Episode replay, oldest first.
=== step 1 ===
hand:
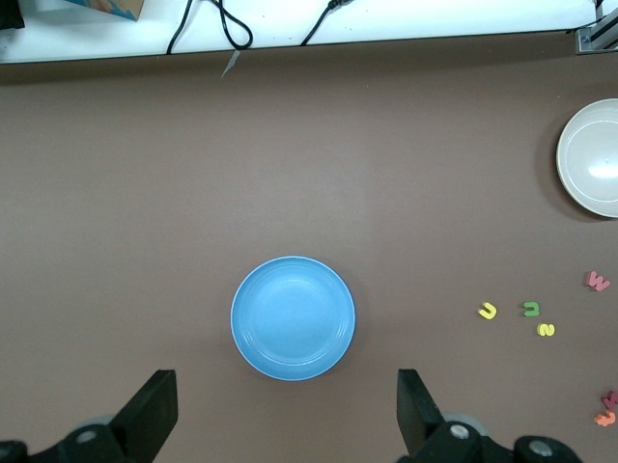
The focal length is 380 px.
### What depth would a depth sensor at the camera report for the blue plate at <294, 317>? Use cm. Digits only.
61.1

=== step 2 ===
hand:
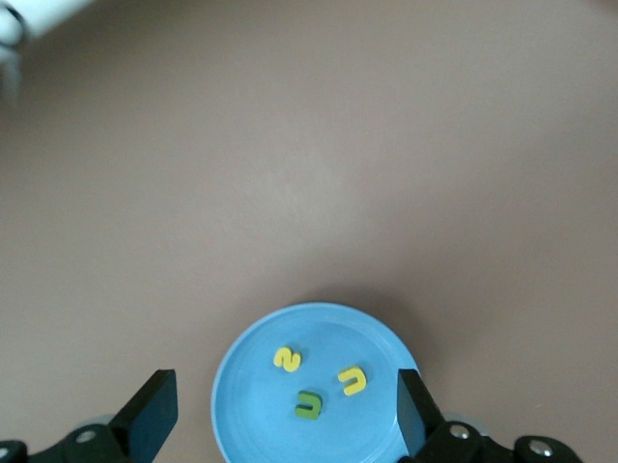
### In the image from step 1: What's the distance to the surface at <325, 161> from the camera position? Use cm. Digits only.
62.7

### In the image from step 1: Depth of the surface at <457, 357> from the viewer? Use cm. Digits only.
61.6

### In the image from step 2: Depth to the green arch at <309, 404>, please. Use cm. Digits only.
36.4

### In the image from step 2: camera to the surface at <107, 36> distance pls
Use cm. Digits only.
36.7

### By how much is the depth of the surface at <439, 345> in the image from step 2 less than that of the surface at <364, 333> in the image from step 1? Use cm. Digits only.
25.1

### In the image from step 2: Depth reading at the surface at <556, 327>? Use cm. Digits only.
36.4

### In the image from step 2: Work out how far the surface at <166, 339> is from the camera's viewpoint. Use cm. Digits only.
36.9

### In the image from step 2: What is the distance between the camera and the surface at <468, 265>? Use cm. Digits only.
36.4

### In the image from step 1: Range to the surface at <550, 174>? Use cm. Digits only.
62.9

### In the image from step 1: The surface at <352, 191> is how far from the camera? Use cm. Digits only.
62.6

